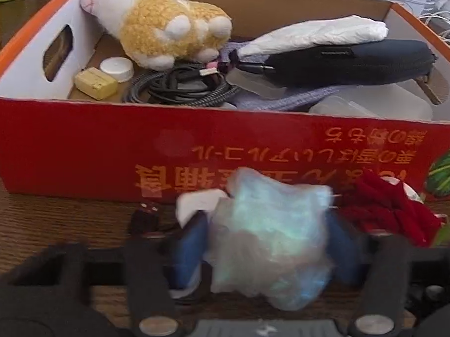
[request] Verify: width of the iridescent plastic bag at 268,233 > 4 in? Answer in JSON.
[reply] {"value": false}
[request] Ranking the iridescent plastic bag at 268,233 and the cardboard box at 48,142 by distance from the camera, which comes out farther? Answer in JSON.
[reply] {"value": "cardboard box"}
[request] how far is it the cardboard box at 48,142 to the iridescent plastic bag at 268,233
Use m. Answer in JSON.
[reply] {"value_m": 0.116}
